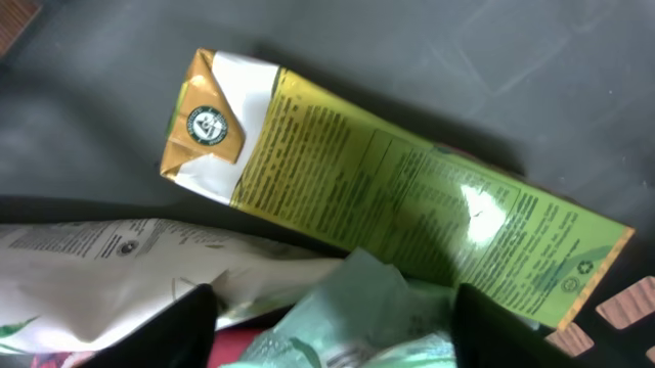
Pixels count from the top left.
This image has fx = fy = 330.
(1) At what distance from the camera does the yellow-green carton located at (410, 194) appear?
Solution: 10.2cm
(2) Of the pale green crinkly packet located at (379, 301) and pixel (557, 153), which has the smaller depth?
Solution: the pale green crinkly packet located at (379, 301)
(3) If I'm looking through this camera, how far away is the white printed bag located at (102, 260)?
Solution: 12.4cm
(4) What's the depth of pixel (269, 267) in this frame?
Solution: 10.5cm
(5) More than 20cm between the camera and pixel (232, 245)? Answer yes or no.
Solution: no
